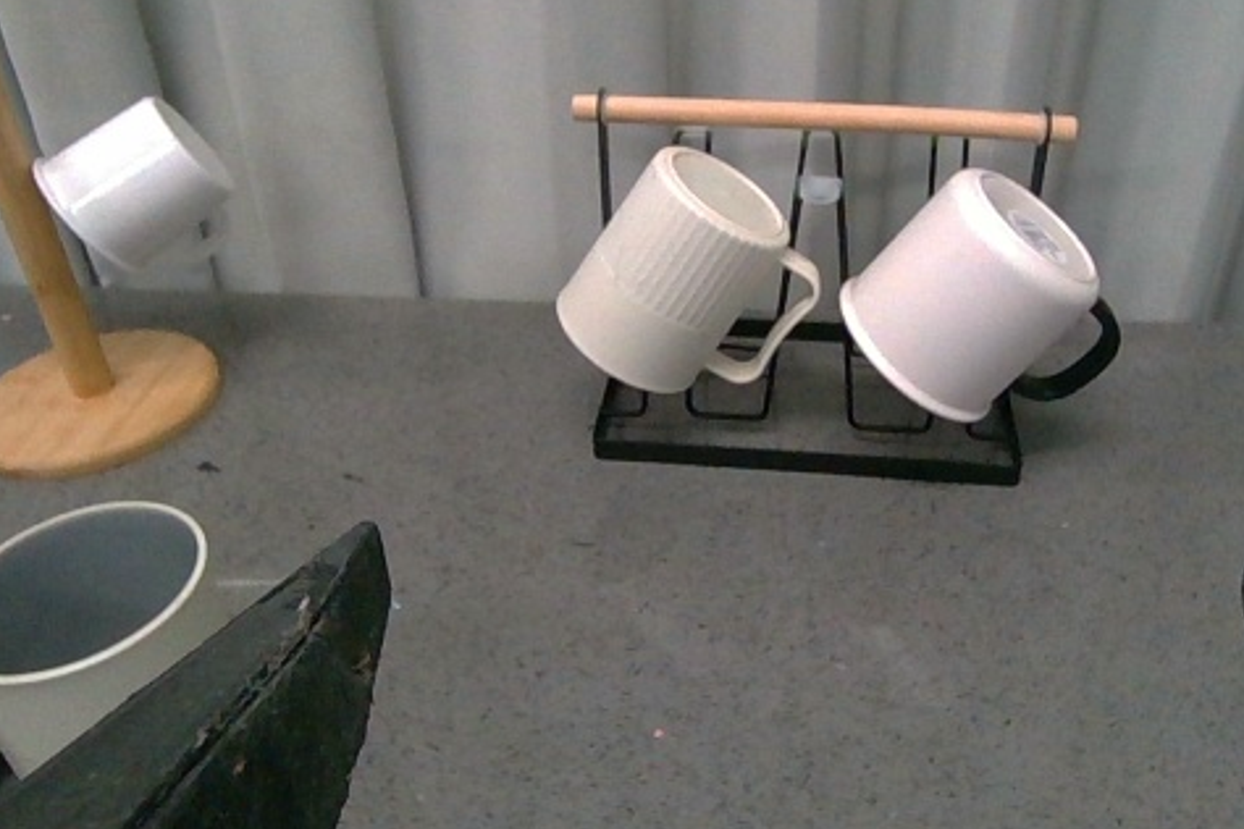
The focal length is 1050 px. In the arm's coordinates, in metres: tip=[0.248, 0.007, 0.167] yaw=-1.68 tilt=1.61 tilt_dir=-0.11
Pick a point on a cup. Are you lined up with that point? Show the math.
Cup: at (66, 633)
Where the gripper would land if it went straight down: below the picture
Error right in the picture ≈ -0.249 m
Error up in the picture ≈ 0.203 m
Picture right, in the arm's axes = (cos(yaw), sin(yaw)) = (cos(-1.68), sin(-1.68)) = (-0.109, -0.994)
Picture up, in the arm's axes = (-sin(yaw), cos(yaw)) = (0.994, -0.109)
Move = error right × picture right + error up × picture up = -0.249 × (-0.109, -0.994) + 0.203 × (0.994, -0.109) = (0.229, 0.225) m
Target = tip + move = (0.248, 0.007) + (0.229, 0.225) = (0.477, 0.232) m
Distance to move = √(0.229² + 0.225²) = 0.321 m
Lined up (within 0.02 m)? 0.321 ≥ 0.02, so no
